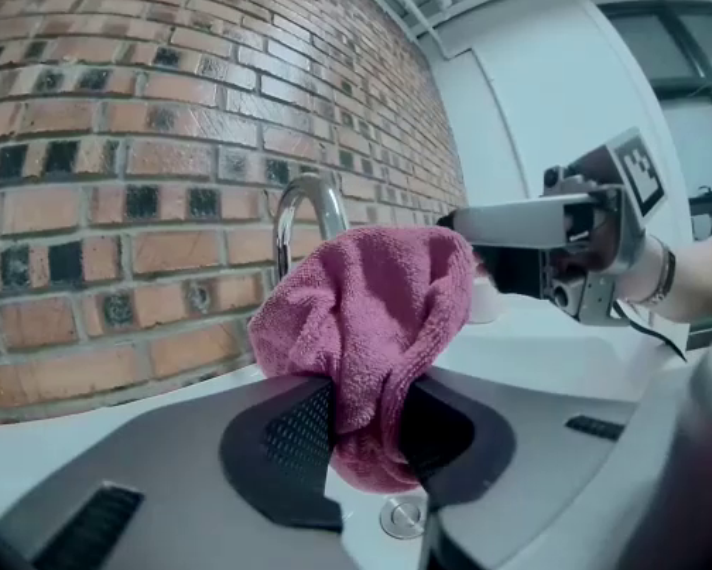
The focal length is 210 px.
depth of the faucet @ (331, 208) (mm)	146
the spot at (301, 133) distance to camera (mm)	344
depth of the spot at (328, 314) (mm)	98
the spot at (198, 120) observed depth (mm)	212
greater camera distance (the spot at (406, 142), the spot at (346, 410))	spot at (406, 142)
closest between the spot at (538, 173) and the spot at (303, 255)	spot at (303, 255)
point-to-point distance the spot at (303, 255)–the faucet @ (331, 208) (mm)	224
